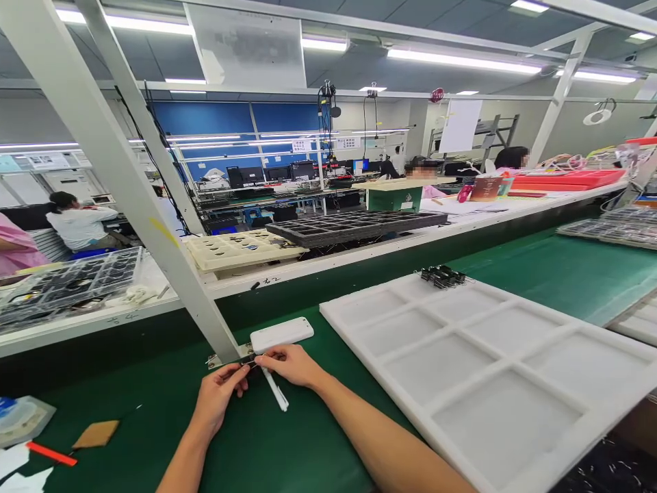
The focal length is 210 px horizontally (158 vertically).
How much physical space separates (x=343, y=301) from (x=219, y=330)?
336 millimetres

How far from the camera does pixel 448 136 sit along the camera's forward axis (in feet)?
3.540

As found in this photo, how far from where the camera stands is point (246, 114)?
13.738 feet

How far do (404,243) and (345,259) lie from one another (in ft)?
0.640

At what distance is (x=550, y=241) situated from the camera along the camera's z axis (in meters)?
1.164

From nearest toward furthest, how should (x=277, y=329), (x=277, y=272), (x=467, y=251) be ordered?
(x=277, y=272)
(x=277, y=329)
(x=467, y=251)

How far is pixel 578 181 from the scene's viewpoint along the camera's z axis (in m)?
1.209

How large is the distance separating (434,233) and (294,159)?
10.956 ft

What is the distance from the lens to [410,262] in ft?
4.726

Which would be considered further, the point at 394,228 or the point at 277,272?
the point at 394,228

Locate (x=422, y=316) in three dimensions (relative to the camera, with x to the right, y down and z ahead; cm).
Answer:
(23.0, 22.8, 56.5)

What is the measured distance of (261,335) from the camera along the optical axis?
516 mm

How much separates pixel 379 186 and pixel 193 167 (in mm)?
3562

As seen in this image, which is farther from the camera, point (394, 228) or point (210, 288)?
point (394, 228)

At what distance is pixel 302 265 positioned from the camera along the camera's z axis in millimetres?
509

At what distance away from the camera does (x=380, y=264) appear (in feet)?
4.168

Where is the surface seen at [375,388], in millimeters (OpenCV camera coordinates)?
(83, 341, 407)

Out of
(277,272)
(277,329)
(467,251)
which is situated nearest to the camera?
(277,272)

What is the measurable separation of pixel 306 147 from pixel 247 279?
366.5cm

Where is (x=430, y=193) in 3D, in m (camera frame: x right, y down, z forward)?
(0.800, -0.560, 1.790)

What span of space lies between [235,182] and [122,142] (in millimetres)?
3642

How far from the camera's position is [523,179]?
122.1cm
